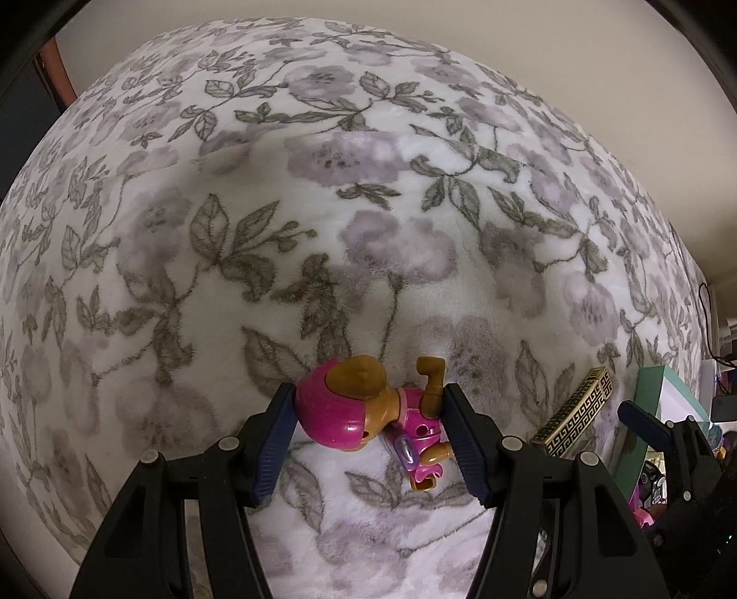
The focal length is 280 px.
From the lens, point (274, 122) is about 6.5 inches away.
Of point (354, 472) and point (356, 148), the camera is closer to point (354, 472).
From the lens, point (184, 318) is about 5.0 inches away.
